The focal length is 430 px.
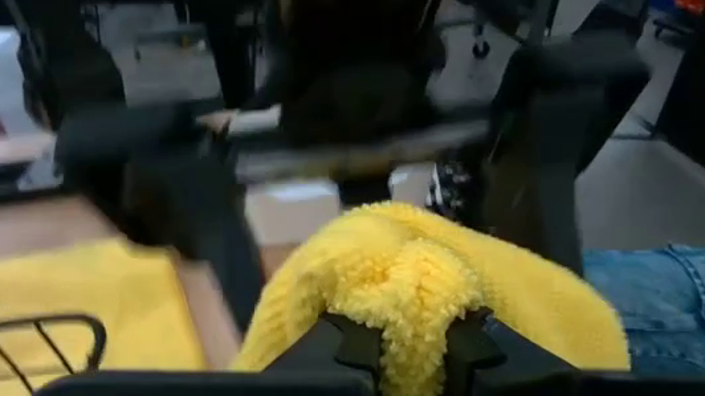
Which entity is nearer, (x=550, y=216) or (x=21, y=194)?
(x=550, y=216)

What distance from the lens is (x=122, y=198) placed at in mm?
134

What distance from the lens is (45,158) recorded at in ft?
1.769

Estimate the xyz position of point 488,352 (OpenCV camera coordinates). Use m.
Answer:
(0.020, 0.023, 0.062)

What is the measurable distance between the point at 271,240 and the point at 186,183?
28.8 centimetres

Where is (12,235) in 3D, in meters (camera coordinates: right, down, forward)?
(-0.366, 0.040, 0.457)

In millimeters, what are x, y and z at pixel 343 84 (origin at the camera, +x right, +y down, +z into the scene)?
(-3, -38, 145)

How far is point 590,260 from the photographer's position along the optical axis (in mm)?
612

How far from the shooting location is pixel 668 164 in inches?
82.27

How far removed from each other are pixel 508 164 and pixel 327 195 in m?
0.257

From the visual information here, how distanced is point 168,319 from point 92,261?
95 millimetres

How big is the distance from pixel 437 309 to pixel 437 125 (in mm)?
92

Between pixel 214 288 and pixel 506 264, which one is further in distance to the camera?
pixel 214 288

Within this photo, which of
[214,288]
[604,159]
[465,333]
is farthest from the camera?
[604,159]

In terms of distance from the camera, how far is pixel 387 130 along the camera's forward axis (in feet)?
0.499

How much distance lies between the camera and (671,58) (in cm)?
325.0

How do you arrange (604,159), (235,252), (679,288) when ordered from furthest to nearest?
(604,159), (679,288), (235,252)

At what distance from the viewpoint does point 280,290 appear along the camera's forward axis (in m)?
0.087

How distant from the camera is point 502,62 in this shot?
3.124m

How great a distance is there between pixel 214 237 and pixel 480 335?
9.3 cm

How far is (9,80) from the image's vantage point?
1855mm

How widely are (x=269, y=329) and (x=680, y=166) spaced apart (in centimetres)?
256.6
